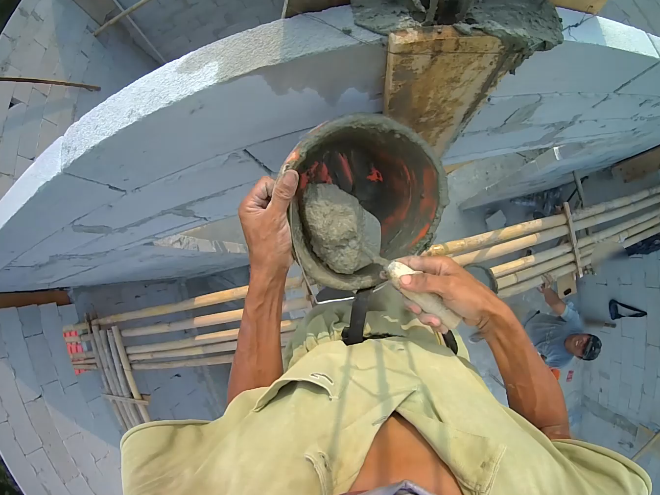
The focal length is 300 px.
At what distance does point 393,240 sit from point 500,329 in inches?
8.80

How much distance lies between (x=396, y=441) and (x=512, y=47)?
0.432 meters

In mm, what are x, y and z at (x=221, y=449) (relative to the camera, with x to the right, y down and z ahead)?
(-102, 178, 211)

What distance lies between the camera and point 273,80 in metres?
0.317

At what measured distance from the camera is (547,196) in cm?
265.8

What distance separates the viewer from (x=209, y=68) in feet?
0.960

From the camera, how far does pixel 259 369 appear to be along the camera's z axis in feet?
1.255

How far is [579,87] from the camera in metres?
0.404

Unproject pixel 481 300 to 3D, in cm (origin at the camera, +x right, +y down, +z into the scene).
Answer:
(17.8, 6.5, 32.3)

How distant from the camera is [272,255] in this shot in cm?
35.9

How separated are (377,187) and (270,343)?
12.86 inches

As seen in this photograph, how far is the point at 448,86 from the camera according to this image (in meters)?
0.357

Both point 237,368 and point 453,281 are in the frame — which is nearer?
point 453,281

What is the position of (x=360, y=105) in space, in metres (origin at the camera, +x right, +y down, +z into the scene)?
(0.043, -0.218, 0.426)

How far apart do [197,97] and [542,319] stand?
238.6 cm

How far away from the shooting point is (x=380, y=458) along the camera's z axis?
18.7cm

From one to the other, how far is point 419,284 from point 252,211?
0.724 ft

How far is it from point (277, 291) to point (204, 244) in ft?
4.610

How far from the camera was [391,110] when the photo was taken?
418mm
